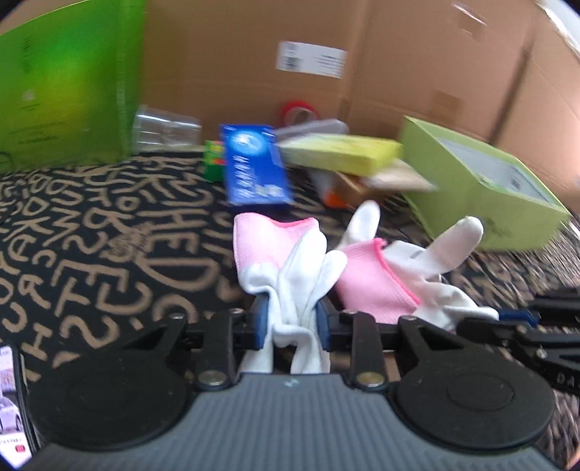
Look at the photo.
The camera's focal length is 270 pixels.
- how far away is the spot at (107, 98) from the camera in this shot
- The distance between the lens and the spot at (107, 98) is 21.4 cm.
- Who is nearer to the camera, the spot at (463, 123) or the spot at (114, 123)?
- When the spot at (463, 123) and the spot at (114, 123) are compared by distance to the camera, the closer is the spot at (114, 123).
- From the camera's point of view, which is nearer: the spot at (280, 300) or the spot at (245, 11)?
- Of the spot at (280, 300) and the spot at (245, 11), nearest the camera position is the spot at (280, 300).
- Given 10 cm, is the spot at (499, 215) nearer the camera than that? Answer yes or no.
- No.
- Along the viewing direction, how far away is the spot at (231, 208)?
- The camera is separated from the spot at (231, 208) by 24.5 cm.
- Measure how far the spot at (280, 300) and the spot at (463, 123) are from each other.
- The vector from the spot at (280, 300) to the spot at (463, 123) has a length of 45.4 cm.
